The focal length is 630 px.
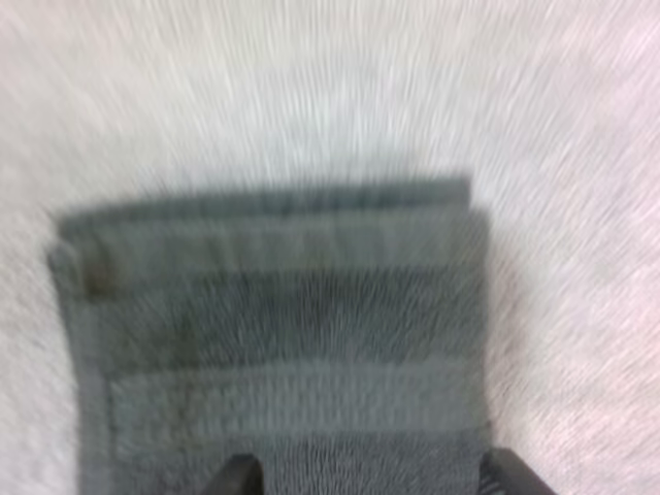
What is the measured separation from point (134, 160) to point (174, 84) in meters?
0.021

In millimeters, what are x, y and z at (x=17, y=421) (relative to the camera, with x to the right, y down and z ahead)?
(-85, 43, 165)

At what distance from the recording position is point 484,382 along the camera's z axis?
0.602ft

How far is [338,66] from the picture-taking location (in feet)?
0.503

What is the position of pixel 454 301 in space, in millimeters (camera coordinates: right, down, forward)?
(31, 12, 176)

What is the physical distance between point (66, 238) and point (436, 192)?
0.095 metres

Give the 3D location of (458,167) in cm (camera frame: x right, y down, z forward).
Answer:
(3.1, -2.4, 16.7)

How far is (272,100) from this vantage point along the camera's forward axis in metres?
0.153

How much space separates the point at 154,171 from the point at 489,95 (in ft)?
0.285

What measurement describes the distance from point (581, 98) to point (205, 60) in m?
0.097

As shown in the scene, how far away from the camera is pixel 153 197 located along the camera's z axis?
156mm

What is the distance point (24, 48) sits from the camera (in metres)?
0.140

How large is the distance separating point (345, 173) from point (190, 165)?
0.039 meters

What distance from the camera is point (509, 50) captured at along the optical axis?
6.28 inches

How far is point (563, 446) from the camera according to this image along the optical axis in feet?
0.628

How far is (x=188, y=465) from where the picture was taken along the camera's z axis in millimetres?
129

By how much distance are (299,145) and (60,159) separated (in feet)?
0.187

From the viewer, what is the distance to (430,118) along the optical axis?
161 mm
